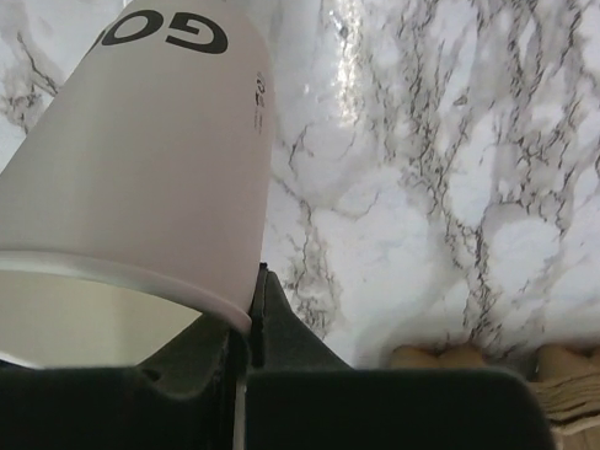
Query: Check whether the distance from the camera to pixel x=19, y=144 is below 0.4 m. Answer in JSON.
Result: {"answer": true}
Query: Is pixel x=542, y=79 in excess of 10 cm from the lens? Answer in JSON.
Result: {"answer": true}
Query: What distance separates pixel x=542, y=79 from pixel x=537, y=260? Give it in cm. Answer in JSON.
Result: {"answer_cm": 12.7}
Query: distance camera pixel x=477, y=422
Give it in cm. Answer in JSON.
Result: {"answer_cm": 3.2}
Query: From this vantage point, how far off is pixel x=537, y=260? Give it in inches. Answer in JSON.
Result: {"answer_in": 12.5}
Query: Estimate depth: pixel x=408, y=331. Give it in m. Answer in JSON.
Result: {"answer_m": 0.362}
